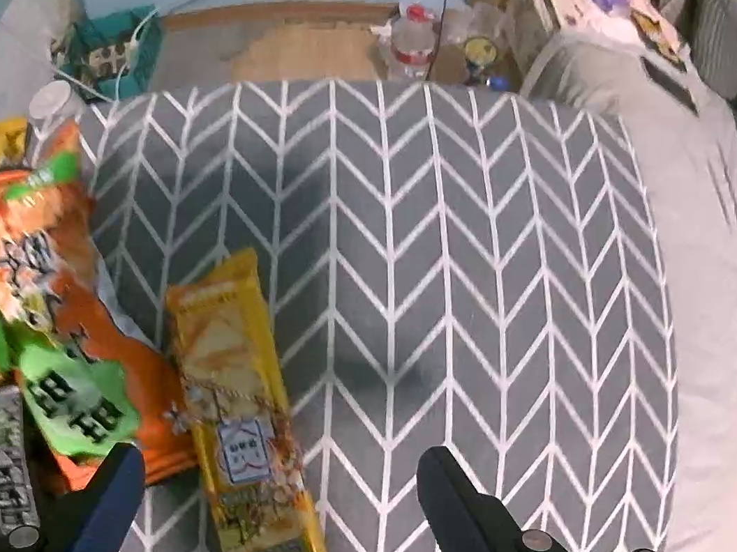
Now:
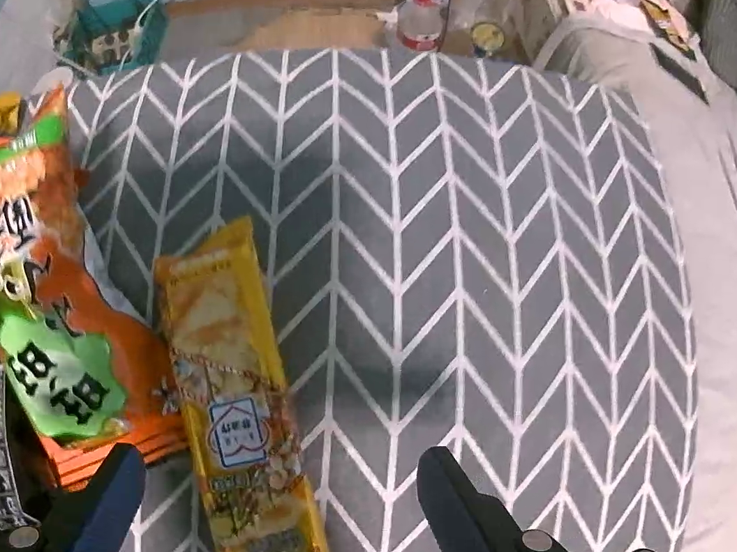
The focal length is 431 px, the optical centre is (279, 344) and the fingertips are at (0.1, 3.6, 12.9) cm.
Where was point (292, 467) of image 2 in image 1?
[294, 483]
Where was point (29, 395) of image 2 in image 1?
[48, 418]
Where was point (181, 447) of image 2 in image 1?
[190, 465]
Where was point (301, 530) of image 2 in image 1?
[303, 540]
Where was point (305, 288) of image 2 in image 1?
[305, 316]
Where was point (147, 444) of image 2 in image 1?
[158, 462]
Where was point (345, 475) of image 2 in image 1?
[342, 489]
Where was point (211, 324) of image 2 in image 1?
[219, 352]
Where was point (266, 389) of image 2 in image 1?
[271, 412]
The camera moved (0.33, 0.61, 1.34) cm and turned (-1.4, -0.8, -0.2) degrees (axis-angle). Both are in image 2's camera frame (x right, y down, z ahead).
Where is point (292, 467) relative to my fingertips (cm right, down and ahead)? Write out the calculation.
Match in image 1: (294, 483)
Lens distortion: small
With the camera's turn undone = (294, 483) rotated by (1.4, 0.8, 0.2) degrees = (299, 472)
Disparity in x = 299 - 292 = 7 px, too small to triangulate
Estimated depth ≈ 14.3 cm
Right of the camera = (x - centre x) · depth / focal length = (292 - 279) · 14.3 / 431 = 0.4 cm
Down from the camera = (y - centre y) · depth / focal length = (467 - 344) · 14.3 / 431 = 4.1 cm
Offset = (right, down, depth) - fingertips = (0.4, 4.1, 14.3) - (0.1, 3.6, 12.9) = (0.3, 0.5, 1.4) cm
Between the fingers? maybe
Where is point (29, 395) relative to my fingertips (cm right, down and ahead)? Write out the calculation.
Match in image 1: (48, 418)
Lens distortion: too large to triangulate
Estimated depth ≈ 14.2 cm
Right of the camera ≈ -9.4 cm
Down from the camera ≈ 1.9 cm
Offset = (right, down, depth) - fingertips = (-9.4, 1.9, 14.2) - (0.1, 3.6, 12.9) = (-9.5, -1.7, 1.3) cm
Between the fingers? no
